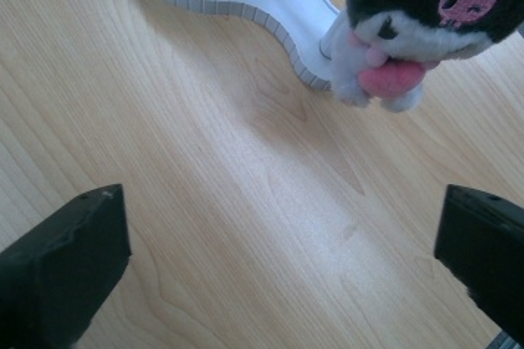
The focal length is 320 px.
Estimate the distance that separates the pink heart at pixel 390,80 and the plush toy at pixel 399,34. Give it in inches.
Best guess: 1.0 inches.

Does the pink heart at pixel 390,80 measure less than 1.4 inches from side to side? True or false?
True

